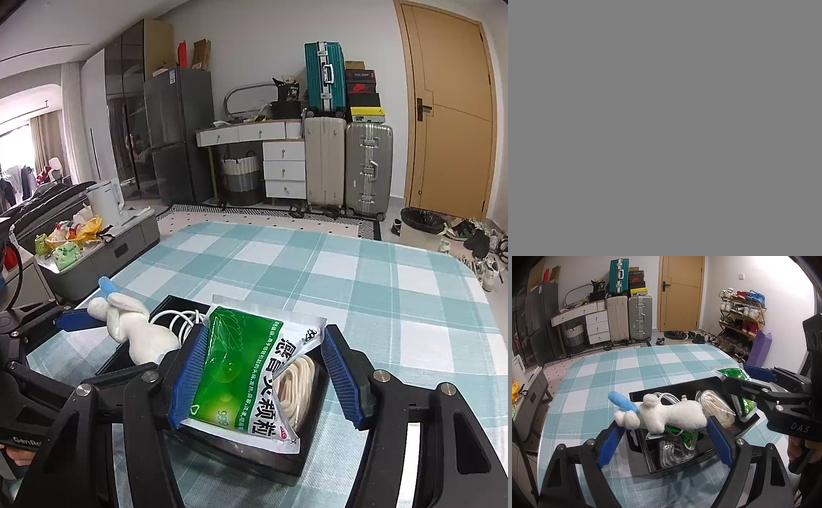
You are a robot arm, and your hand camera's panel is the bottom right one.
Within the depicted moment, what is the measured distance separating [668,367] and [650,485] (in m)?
0.32

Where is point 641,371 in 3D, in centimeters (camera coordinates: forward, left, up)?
(35.2, 7.5, 4.1)

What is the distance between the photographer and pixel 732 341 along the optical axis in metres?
1.38

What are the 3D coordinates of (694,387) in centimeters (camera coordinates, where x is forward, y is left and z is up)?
(21.5, -5.2, -0.5)

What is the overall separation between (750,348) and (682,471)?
155.1cm

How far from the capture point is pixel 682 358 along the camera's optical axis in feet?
1.41

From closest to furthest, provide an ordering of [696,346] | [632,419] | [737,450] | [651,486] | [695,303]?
1. [737,450]
2. [632,419]
3. [651,486]
4. [696,346]
5. [695,303]

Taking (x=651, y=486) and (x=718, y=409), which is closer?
(x=651, y=486)

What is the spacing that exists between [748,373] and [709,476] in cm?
17.4

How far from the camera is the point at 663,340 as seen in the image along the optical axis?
5.131 feet

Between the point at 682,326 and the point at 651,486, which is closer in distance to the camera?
the point at 651,486

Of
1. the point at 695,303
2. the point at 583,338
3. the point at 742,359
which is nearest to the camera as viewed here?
the point at 742,359

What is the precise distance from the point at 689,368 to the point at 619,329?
5.194 ft

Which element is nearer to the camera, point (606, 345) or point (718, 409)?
point (718, 409)

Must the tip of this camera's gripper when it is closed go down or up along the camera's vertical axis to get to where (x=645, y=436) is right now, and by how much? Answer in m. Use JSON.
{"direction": "down", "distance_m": 0.043}

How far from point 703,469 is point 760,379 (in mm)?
166

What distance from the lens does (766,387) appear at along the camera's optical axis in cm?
8.3

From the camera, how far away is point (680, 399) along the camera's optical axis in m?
0.22

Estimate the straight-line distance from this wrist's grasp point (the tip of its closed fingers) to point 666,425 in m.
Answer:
0.02

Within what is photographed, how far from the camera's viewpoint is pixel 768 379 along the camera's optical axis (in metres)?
0.13

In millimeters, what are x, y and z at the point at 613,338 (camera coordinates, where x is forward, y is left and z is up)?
(1589, 808, 707)

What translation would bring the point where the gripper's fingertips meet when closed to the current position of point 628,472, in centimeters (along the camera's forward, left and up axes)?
(1.0, 5.9, -10.0)

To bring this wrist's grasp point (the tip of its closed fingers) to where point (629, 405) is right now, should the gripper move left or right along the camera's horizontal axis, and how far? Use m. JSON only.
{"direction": "left", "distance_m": 0.032}

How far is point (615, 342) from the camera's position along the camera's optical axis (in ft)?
5.45

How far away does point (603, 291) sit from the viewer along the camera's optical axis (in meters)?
1.12

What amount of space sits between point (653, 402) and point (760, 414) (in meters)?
0.30

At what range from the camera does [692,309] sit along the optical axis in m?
2.09
